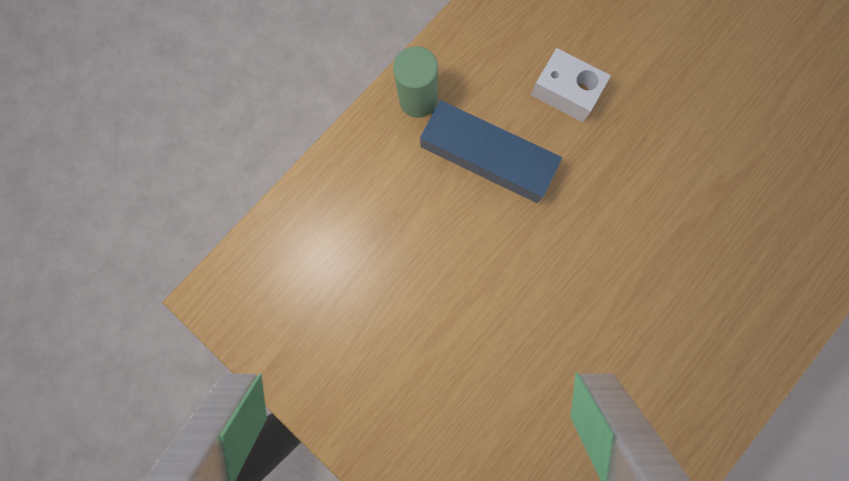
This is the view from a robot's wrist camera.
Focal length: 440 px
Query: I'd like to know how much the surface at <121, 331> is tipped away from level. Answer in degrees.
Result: 0°.
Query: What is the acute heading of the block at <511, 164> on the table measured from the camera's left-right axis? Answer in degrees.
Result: 27°.
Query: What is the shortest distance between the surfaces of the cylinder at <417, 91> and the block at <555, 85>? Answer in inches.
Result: 4.2 inches.
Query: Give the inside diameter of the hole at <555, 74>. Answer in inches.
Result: 0.4 inches.
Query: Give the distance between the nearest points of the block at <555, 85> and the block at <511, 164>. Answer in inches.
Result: 2.4 inches.
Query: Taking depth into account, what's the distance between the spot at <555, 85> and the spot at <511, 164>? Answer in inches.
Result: 4.0 inches.
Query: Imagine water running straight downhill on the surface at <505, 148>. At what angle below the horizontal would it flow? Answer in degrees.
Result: 0°.
